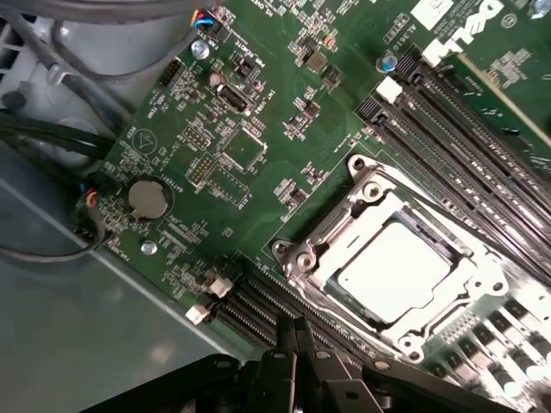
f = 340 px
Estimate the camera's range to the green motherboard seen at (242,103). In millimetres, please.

about 147 millimetres

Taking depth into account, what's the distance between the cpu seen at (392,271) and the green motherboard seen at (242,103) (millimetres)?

about 106 millimetres

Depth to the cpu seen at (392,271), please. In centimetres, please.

about 16.7 centimetres

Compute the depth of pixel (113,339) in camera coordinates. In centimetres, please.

about 19.6 centimetres

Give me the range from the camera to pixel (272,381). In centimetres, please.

about 9.1 centimetres

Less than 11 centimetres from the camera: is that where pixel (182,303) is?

no

